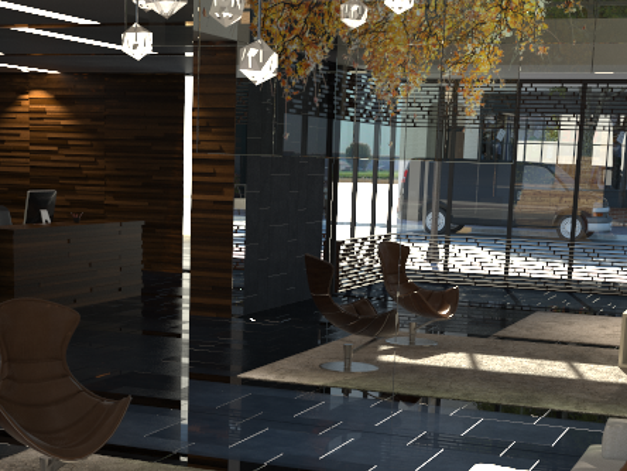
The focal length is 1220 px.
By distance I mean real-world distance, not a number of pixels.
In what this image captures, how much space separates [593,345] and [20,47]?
9.18 meters

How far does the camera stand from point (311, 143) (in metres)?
6.57

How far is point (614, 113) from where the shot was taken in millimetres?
6912

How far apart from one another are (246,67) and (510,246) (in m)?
6.11

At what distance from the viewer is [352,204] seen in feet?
24.5

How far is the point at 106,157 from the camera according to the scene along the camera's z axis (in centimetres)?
1812

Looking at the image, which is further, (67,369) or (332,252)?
(332,252)

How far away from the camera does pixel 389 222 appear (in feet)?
24.3

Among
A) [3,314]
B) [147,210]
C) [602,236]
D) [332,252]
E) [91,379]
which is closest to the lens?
[3,314]

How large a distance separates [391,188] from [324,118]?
100 cm

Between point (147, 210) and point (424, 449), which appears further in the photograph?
point (147, 210)

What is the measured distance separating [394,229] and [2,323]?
99.6 inches

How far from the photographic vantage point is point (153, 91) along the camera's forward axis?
1779 cm

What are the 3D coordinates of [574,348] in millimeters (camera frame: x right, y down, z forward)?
(1499, 655, 7027)

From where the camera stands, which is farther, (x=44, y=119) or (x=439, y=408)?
(x=44, y=119)

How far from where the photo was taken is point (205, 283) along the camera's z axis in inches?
309

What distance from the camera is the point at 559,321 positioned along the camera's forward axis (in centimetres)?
705

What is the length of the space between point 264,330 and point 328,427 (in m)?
0.74

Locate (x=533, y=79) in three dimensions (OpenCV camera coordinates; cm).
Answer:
(123, -85, 707)

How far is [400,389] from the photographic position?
7413mm

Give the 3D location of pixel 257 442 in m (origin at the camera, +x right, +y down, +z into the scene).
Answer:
(-0.33, 1.22, 7.12)

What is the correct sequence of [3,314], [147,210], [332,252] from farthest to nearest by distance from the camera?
[147,210]
[332,252]
[3,314]

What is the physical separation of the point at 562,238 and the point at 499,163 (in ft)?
1.85
